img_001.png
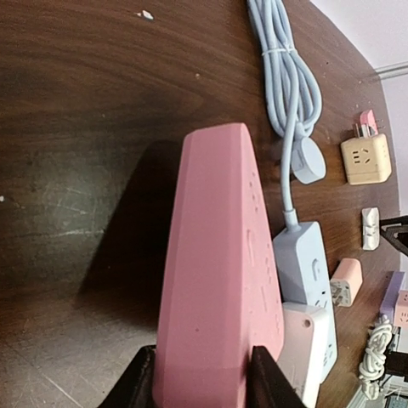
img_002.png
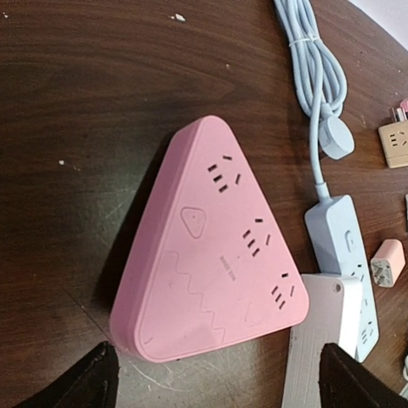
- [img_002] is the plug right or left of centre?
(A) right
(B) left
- A
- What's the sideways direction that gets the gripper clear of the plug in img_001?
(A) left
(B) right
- A
